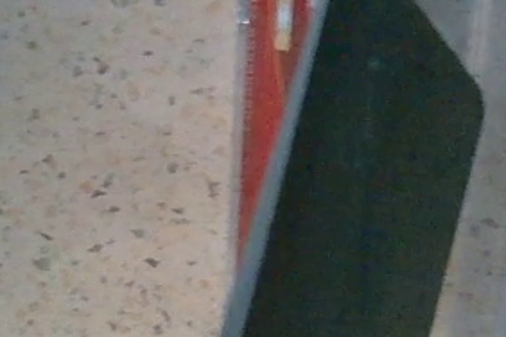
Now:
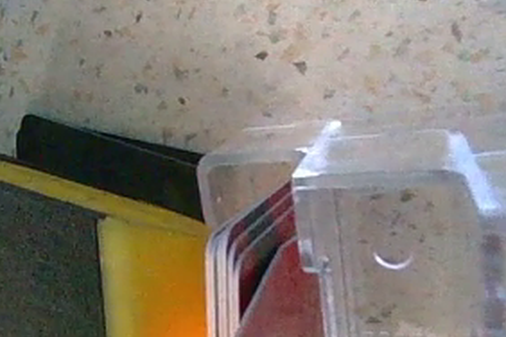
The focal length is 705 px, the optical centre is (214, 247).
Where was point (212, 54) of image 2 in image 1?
out of view
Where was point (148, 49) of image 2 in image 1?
out of view
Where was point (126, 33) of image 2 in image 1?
out of view
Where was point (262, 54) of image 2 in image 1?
out of view
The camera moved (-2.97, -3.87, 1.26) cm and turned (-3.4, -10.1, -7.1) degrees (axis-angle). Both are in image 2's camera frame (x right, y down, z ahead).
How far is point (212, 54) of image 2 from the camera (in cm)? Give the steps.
Match in image 1: out of view, so can't triangulate
Depth ~ 14.6 cm
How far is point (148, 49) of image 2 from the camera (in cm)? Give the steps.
Match in image 1: out of view, so can't triangulate
Depth ~ 15.1 cm
